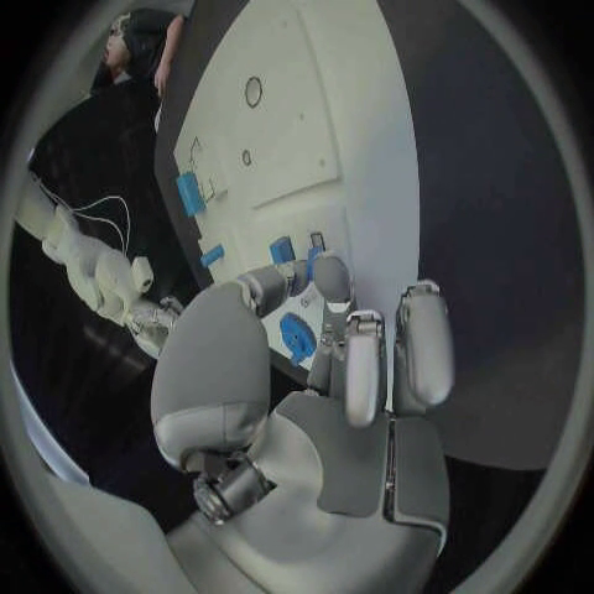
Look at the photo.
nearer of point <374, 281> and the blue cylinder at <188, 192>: point <374, 281>
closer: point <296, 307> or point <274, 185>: point <274, 185>
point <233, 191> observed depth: 7.0 in
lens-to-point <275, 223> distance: 6.4 in
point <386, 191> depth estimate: 3.6 in
